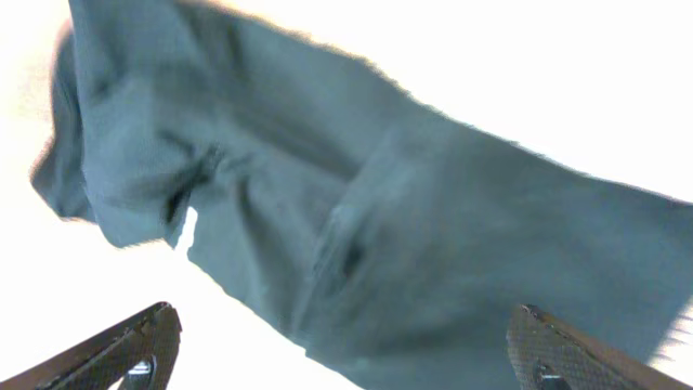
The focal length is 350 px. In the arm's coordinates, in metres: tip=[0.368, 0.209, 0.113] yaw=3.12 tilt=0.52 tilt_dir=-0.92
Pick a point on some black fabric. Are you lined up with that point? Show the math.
Black fabric: pixel (388, 226)
Going straight down, the gripper lands at: (408, 252)
Error right in the image ≈ -0.011 m
Error up in the image ≈ 0.014 m
Image right, in the arm's axes = (cos(yaw), sin(yaw)) = (cos(3.12), sin(3.12)) = (-1.000, 0.022)
Image up, in the arm's axes = (-sin(yaw), cos(yaw)) = (-0.022, -1.000)
Move = error right · image right + error up · image up = -0.011 · (-1.000, 0.022) + 0.014 · (-0.022, -1.000) = (0.011, -0.014) m
New position = tip + move = (0.368, 0.209) + (0.011, -0.014) = (0.379, 0.195) m
Length of the move = √(0.011² + (-0.014)²) = 0.018 m
Lined up (within 0.02 m)? 0.018 < 0.02, so yes
